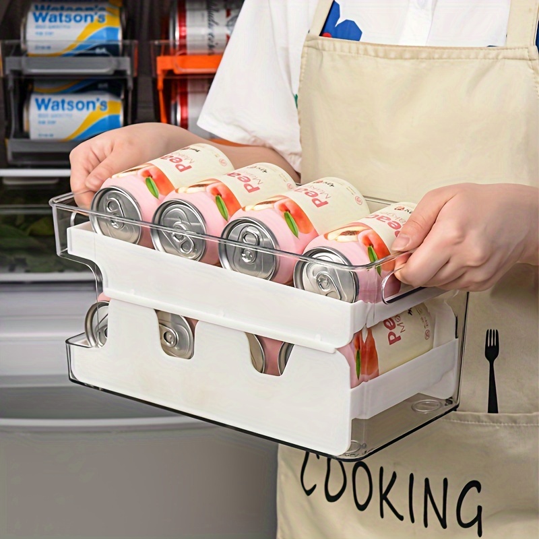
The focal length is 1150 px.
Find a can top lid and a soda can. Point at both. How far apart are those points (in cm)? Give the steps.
Can top lid: pixel (327, 275), depth ≈ 88.1 cm
Soda can: pixel (383, 345), depth ≈ 91.1 cm
Difference across the image ≈ 7.2 cm
Depth difference = 91.1 - 88.1 = 3.0 cm
Total distance = sqrt(difference across the image^2 + depth difference^2) = sqrt(7.2^2 + 3.0^2) = 7.8 cm
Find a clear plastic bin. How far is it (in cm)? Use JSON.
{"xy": [229, 348], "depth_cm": 93.3}
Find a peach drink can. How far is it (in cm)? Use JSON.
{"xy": [288, 226], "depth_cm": 91.3}
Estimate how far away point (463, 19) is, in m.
1.111
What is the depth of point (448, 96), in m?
1.104
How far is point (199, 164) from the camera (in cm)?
101.8
